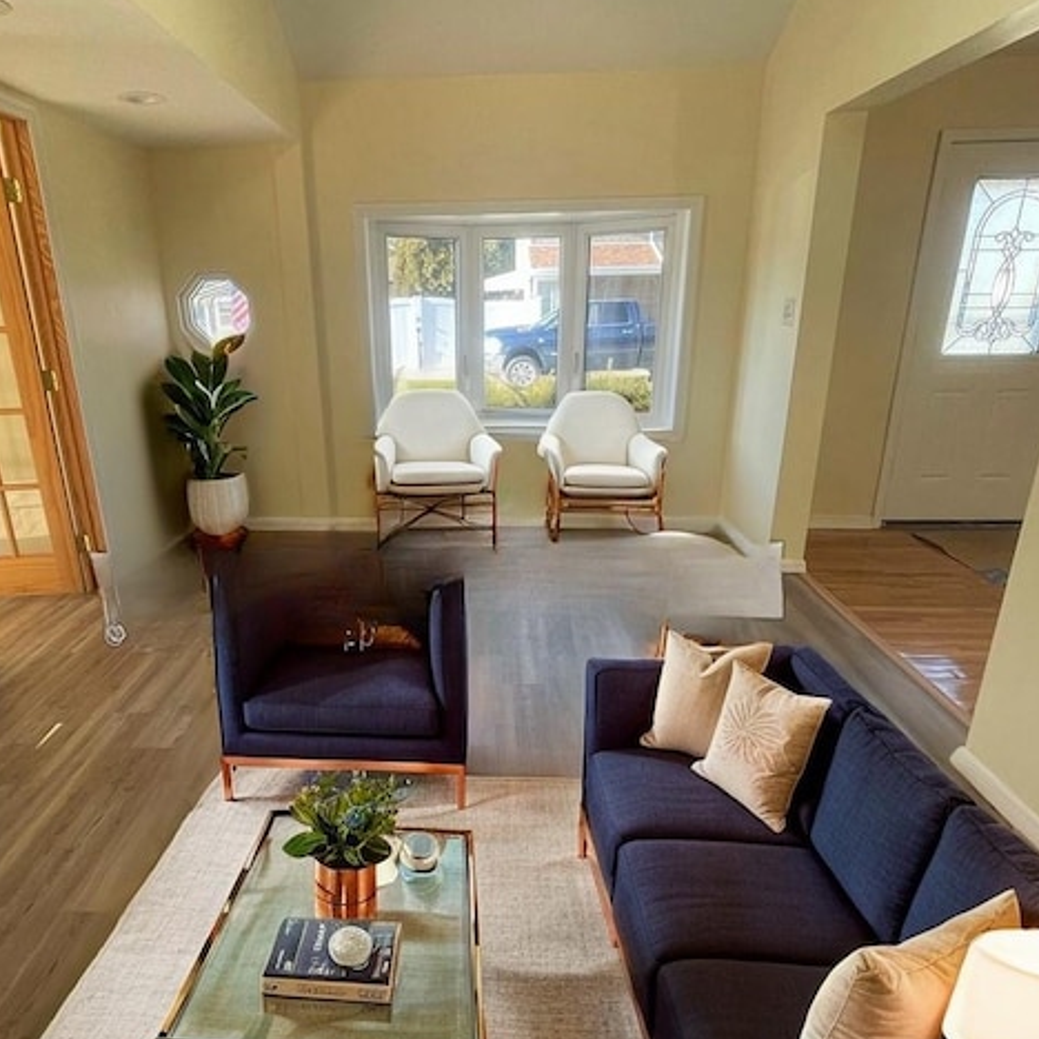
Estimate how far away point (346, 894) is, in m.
1.598
